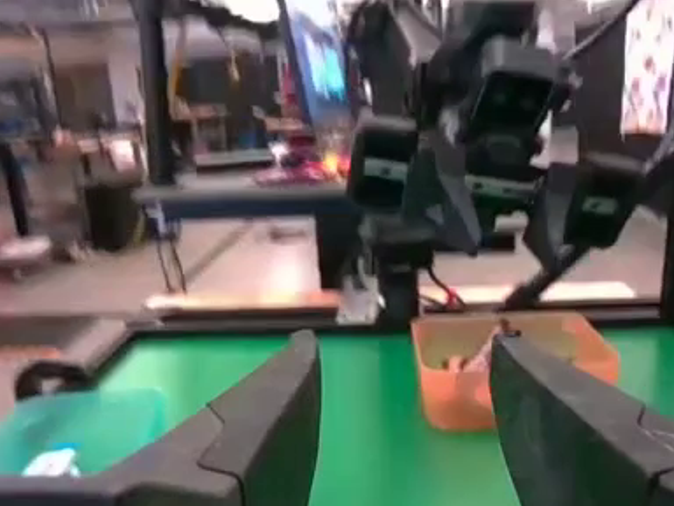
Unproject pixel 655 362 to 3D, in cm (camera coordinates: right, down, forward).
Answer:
(36.1, 12.4, 62.6)

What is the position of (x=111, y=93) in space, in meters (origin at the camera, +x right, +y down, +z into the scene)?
(-1.869, -1.319, 4.782)

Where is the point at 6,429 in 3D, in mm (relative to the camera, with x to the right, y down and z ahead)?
(-271, 145, 470)

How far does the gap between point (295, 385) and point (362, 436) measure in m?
0.473

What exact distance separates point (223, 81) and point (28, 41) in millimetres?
1561

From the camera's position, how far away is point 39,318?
330.4 cm

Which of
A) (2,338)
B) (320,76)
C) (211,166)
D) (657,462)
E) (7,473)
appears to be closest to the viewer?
(657,462)

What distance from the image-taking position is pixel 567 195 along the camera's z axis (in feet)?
1.126

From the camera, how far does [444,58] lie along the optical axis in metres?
0.417

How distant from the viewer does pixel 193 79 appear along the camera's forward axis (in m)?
4.668

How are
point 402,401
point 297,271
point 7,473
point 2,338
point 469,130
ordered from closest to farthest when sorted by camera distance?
point 469,130 < point 7,473 < point 402,401 < point 2,338 < point 297,271

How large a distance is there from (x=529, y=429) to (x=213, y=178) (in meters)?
1.177

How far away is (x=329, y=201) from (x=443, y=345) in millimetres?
482

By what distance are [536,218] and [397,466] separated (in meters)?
0.253

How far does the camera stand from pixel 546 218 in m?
0.333

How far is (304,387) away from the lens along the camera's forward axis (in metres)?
0.084

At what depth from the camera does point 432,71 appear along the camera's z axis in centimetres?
43.1

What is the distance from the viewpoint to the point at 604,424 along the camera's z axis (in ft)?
0.224

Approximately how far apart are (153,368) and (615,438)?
27.20 inches

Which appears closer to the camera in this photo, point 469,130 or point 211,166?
point 469,130

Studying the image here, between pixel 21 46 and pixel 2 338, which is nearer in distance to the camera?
pixel 2 338

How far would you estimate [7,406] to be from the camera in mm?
2357

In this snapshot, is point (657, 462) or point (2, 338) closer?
point (657, 462)
